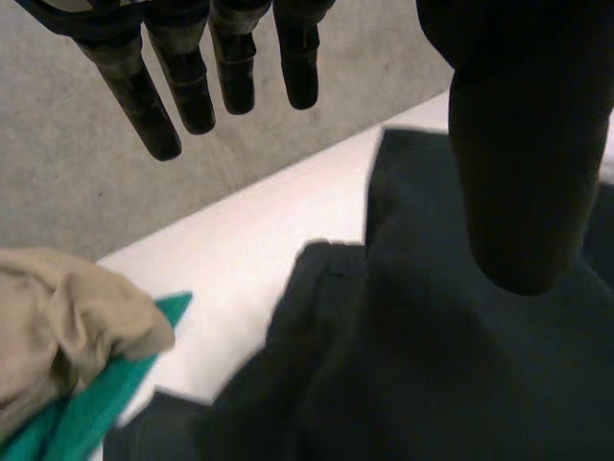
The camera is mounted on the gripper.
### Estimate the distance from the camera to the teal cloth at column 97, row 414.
around 29.8 centimetres

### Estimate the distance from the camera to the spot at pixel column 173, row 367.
around 33.0 centimetres

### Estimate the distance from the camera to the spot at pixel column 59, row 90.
around 56.0 centimetres

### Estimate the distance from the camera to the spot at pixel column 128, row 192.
around 64.3 centimetres

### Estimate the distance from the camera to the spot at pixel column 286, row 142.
around 74.9 centimetres

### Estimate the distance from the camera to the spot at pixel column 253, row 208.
around 61.5 centimetres

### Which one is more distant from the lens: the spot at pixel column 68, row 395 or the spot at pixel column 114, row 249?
the spot at pixel column 114, row 249

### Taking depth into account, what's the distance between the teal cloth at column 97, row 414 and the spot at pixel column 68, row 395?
around 4.5 centimetres

